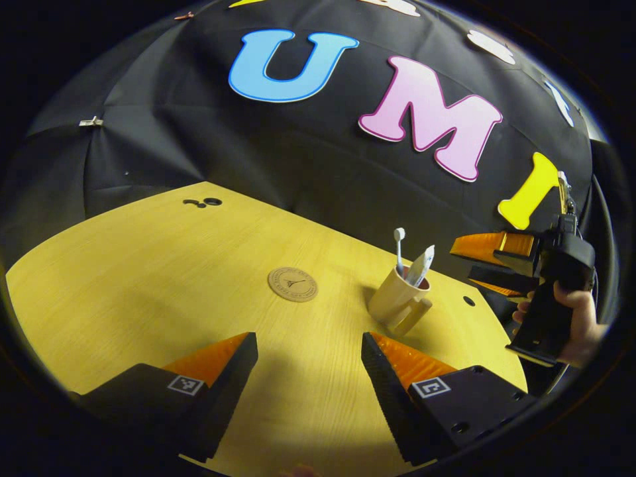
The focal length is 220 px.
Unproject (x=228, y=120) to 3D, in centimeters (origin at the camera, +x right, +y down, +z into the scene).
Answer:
(-25.8, -39.2, 49.0)

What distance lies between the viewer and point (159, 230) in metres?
0.33

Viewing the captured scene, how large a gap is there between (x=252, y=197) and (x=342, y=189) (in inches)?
11.27

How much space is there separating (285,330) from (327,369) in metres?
0.08

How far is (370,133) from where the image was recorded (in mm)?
458

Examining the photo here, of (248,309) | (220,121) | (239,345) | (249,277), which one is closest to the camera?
(239,345)

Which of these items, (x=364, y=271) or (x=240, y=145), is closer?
(x=364, y=271)

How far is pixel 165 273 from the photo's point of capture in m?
0.26

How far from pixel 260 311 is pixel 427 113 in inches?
23.70

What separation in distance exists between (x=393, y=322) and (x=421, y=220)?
0.36 meters

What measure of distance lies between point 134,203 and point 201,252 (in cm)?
27.7

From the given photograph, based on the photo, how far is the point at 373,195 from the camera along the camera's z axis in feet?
1.82

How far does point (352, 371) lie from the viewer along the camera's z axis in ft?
0.74

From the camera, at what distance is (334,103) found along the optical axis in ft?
1.40

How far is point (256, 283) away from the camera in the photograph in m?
0.32

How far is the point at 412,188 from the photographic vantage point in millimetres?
516

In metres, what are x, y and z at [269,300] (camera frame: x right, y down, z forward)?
(-0.072, 0.106, 0.302)

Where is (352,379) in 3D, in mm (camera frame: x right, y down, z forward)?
(46, 204, 212)

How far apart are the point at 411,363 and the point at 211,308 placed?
24.9 cm

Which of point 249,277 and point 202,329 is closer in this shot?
point 202,329

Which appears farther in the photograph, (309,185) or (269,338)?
(309,185)

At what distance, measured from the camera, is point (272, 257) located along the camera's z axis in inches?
15.95

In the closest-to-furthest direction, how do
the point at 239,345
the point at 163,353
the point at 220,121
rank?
the point at 239,345
the point at 163,353
the point at 220,121
